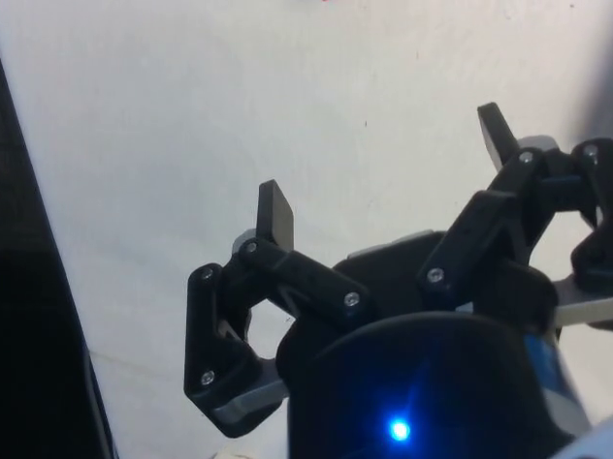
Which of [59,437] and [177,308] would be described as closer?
[177,308]

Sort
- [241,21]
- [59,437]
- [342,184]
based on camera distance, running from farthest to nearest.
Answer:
[59,437], [342,184], [241,21]

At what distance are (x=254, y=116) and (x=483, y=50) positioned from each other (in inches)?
7.64

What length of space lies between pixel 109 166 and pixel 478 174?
0.338 meters

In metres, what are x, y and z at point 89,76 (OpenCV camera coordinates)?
(-0.176, -0.125, 0.486)

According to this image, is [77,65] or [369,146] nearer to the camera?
[77,65]

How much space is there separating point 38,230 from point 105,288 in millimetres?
1014

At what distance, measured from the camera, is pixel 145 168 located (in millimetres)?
538

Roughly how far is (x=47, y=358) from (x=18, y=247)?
340 millimetres

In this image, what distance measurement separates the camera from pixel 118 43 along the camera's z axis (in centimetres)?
47.0

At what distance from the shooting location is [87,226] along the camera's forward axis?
0.577 meters

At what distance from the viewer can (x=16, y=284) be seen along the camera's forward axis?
5.039 feet

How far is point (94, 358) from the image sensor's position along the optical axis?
69.4 cm

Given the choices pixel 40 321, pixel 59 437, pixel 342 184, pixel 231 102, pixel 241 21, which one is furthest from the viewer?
pixel 40 321

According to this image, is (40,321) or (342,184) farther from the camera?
(40,321)

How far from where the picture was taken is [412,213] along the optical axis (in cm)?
57.2

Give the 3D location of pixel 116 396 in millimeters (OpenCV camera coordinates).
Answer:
(-236, 209, 737)

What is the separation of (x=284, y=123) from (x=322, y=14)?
0.097 m

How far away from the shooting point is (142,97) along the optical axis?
1.630ft

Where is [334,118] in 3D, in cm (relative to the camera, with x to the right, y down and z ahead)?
(2.4, -9.6, 51.1)

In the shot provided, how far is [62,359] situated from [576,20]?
127.4 cm

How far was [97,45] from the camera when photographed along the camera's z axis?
0.471 metres

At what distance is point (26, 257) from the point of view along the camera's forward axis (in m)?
1.565
